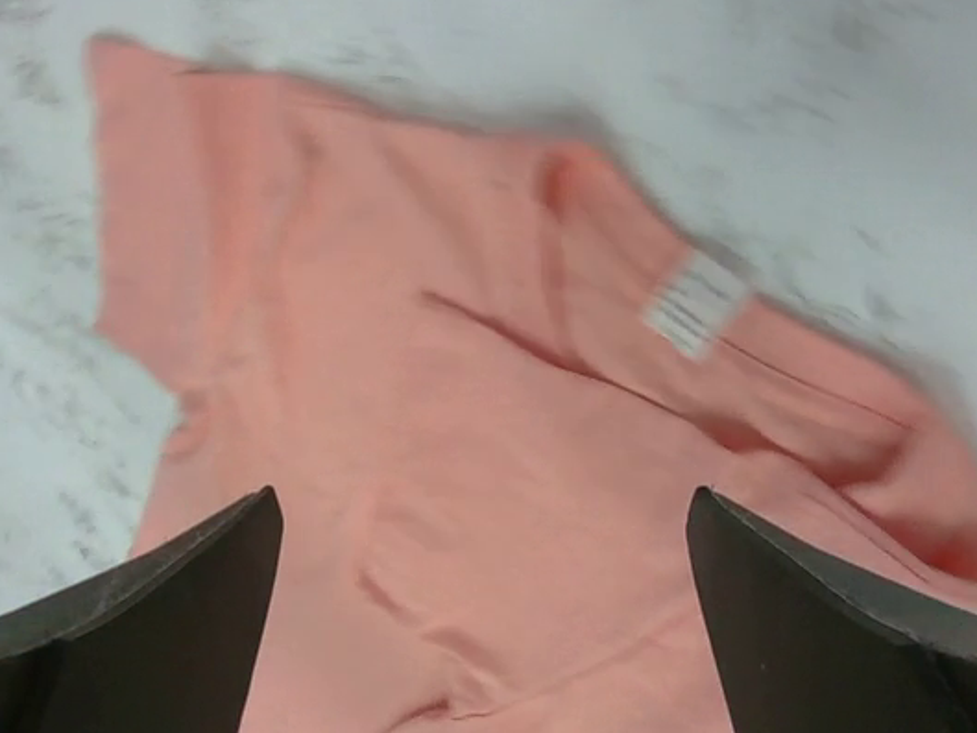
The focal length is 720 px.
does the tool need to go right to center on the cloth at (386,311)
(A) No
(B) Yes
A

am i left of the white label at (706,292)
(A) No
(B) Yes
B

Let me know the depth of the cloth at (386,311).
(A) 327 mm
(B) 479 mm
A

Along the approach axis only, how far from the fingertips to the white label at (706,292)?
(A) 110 mm
(B) 228 mm
(C) 53 mm
A

